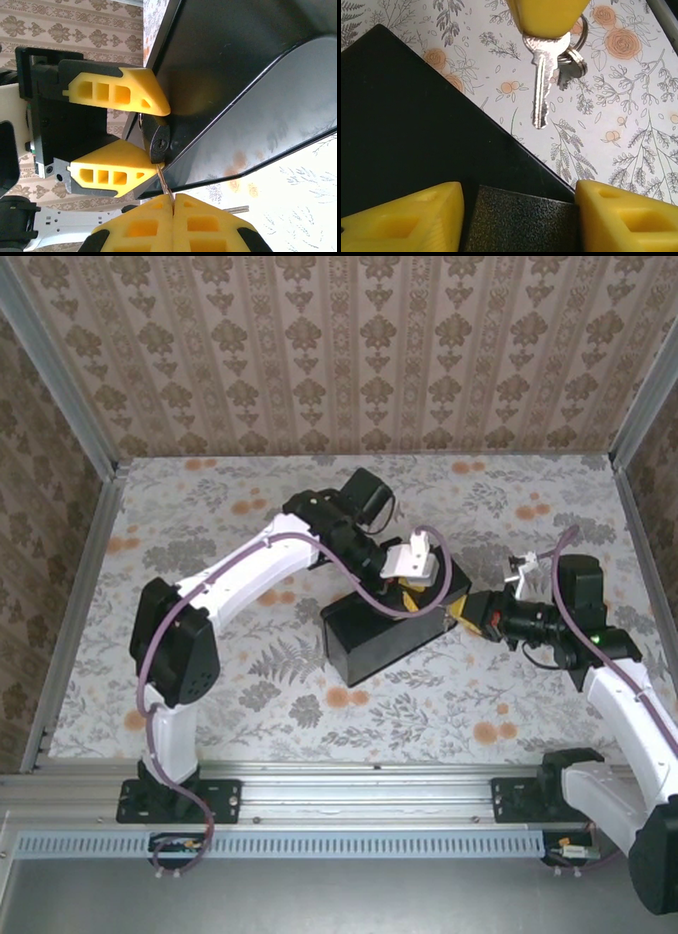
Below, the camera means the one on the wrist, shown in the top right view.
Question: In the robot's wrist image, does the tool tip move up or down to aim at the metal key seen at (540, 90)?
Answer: In the wrist camera image, pointing straight at the metal key seen at (540, 90) requires the gripper to move up.

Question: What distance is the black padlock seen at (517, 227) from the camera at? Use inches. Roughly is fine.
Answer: The depth of the black padlock seen at (517, 227) is 3 in.

